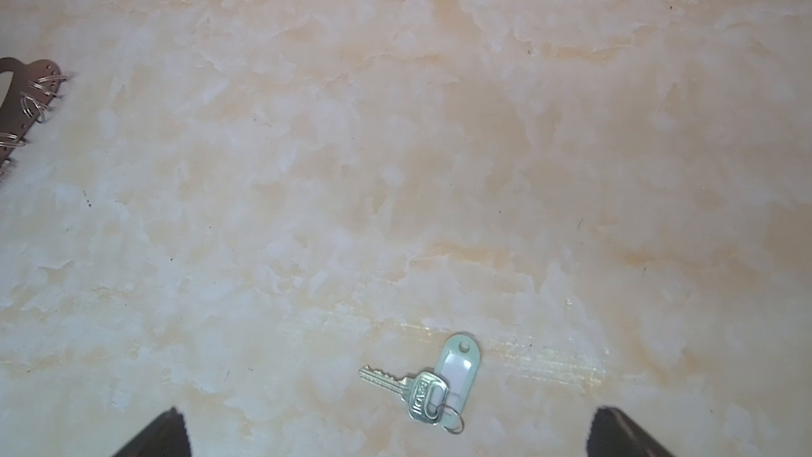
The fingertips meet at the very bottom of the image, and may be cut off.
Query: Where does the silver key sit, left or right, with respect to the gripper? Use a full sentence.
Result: In the photo, the silver key is found to the right of the gripper.
